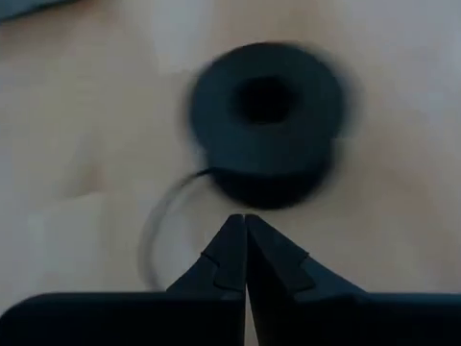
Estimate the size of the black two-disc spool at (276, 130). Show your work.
Actual size ≈ 7.4 cm
Edge pixels: (241, 47), (305, 196)
Size in pixels = √((305 − 241)² + (196 − 47)²) = 162 px
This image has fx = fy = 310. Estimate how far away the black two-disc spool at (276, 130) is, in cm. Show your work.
Depth = focal length × actual size / size in pixels = 310 × 7.4 / 162 = 14.2 cm
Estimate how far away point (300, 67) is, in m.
0.133
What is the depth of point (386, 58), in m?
0.167
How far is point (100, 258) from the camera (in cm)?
14.6
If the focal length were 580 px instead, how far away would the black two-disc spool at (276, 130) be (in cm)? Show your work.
Depth = focal length × actual size / size in pixels = 580 × 7.4 / 162 = 26.5 cm
